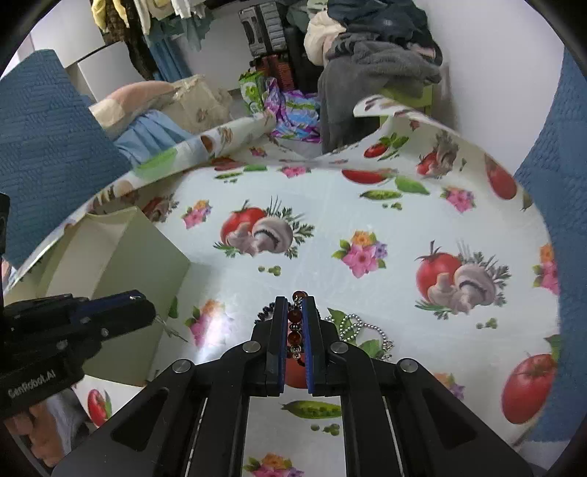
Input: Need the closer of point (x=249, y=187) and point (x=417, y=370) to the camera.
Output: point (x=417, y=370)
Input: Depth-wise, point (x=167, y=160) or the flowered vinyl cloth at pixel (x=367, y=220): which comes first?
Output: the flowered vinyl cloth at pixel (x=367, y=220)
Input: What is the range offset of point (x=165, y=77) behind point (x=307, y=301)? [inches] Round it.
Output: 57 inches
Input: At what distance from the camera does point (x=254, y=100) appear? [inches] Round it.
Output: 45 inches
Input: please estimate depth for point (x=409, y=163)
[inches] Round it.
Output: 15 inches
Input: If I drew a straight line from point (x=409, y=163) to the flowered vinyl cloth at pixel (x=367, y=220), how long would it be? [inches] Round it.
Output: 9 inches
